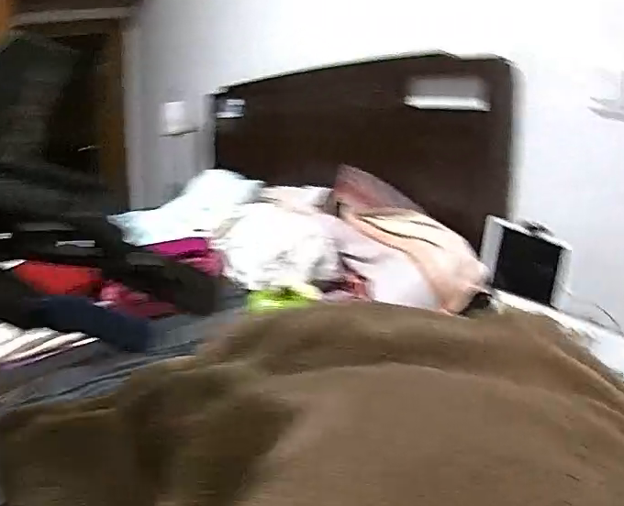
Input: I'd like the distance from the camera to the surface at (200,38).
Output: About 2661 mm
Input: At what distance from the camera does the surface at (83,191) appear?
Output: About 170 mm
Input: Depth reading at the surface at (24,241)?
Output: About 157 mm
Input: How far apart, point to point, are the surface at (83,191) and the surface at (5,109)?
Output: About 52 mm
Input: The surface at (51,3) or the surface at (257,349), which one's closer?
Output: The surface at (257,349)
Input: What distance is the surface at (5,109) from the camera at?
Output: About 180 mm
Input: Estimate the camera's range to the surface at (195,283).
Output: About 196 mm
